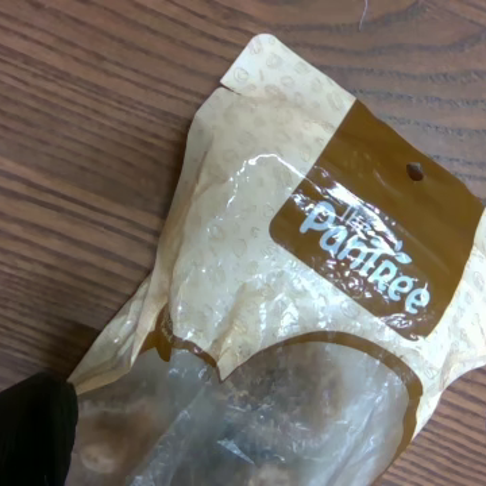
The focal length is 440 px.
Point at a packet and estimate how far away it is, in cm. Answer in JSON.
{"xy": [340, 285], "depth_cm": 15.2}
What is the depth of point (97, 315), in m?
0.172
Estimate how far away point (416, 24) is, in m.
0.180
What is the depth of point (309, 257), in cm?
15.0
